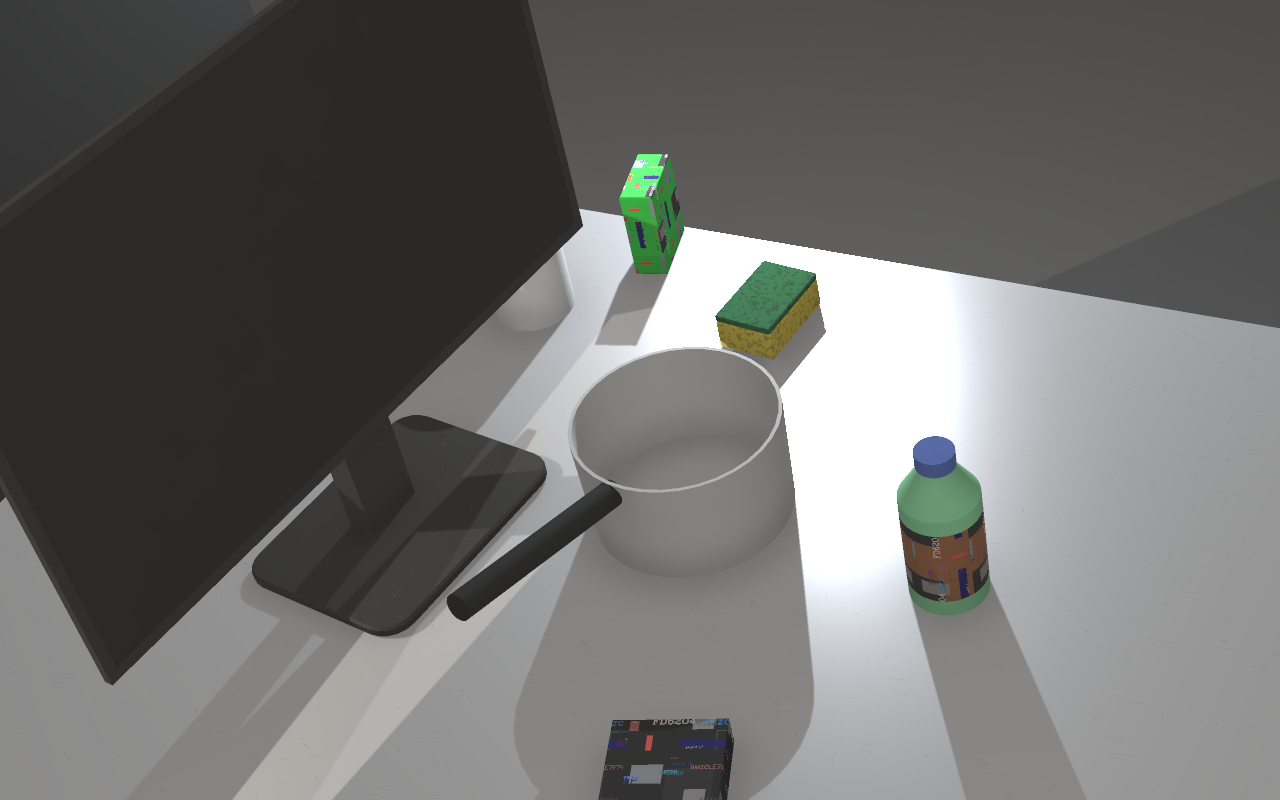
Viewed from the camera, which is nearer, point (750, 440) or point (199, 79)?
point (199, 79)

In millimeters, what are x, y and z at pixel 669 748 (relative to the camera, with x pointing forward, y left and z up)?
(1374, -21, -243)

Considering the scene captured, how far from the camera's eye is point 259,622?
5.192 feet

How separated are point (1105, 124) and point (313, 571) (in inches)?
68.98

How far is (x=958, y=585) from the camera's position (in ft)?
4.708

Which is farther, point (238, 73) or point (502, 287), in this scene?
point (502, 287)

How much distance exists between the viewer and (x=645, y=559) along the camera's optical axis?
1.532 meters

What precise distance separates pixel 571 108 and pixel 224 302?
192.0 centimetres

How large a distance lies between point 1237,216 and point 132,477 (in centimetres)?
183.0

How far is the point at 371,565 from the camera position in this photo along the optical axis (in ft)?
5.231

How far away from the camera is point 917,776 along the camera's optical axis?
1350 mm

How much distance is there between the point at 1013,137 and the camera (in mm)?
2973

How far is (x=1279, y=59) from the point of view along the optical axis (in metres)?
3.002

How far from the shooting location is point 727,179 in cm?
302.7

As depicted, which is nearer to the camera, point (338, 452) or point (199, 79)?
point (199, 79)

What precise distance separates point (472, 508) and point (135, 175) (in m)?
0.446

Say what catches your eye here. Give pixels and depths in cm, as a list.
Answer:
- pot (661, 447): 164.8 cm
- box (652, 214): 179.2 cm

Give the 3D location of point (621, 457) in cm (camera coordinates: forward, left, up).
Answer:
(163.6, 1.5, -4.8)
